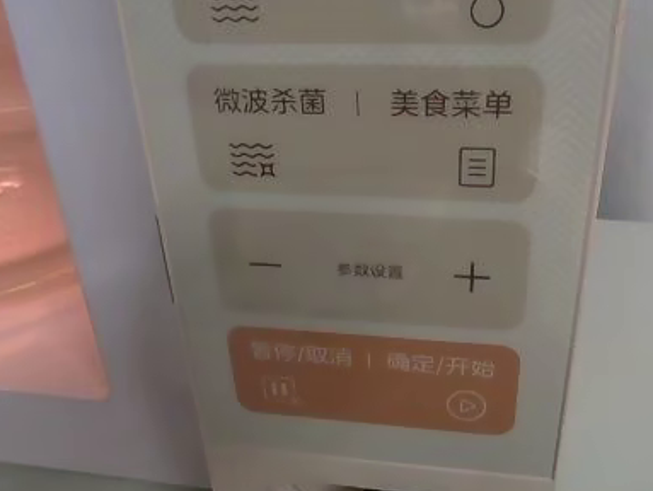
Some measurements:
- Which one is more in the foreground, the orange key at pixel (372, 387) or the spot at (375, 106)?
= spot at (375, 106)
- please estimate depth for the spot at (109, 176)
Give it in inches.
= 5.1
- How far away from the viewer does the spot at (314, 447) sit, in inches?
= 5.9
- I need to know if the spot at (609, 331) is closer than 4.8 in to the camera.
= no
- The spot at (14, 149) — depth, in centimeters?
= 36.3
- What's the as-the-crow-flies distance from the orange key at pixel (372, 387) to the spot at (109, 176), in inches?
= 2.6
